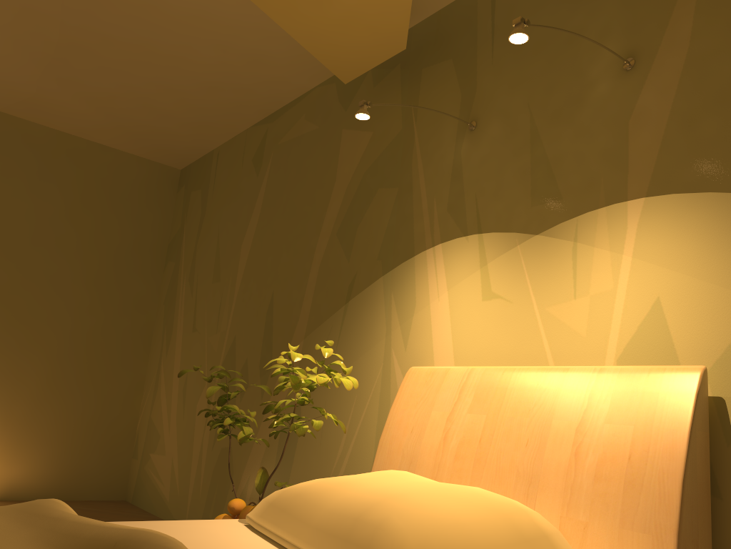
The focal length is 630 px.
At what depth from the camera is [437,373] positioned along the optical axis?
2132 millimetres

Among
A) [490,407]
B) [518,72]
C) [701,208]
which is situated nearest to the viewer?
[701,208]

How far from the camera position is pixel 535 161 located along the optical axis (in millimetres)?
2085

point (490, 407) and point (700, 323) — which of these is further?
point (490, 407)

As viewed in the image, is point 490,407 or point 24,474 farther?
point 24,474

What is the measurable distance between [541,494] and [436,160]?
135cm

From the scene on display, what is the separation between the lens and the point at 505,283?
208 centimetres

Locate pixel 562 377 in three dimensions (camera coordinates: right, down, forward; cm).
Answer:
(54, 28, 175)

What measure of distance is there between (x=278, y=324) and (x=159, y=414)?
1.48 metres

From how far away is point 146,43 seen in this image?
3.14m

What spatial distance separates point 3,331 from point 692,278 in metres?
3.91

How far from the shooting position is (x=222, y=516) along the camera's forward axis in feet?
6.86

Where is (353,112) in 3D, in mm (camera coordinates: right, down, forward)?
(-60, -778, 3047)

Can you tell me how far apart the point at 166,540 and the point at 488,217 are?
1.62 meters

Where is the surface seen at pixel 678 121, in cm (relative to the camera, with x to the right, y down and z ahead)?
(85, -42, 172)

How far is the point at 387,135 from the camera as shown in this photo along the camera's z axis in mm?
2778

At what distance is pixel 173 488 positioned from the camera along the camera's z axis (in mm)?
3732

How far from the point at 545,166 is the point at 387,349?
92cm

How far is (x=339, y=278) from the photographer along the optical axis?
2840 millimetres

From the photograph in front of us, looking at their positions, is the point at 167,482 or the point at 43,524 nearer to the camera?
the point at 43,524

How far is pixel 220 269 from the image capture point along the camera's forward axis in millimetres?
3872

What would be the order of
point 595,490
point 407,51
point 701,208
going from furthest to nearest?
point 407,51
point 701,208
point 595,490

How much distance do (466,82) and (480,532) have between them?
174cm
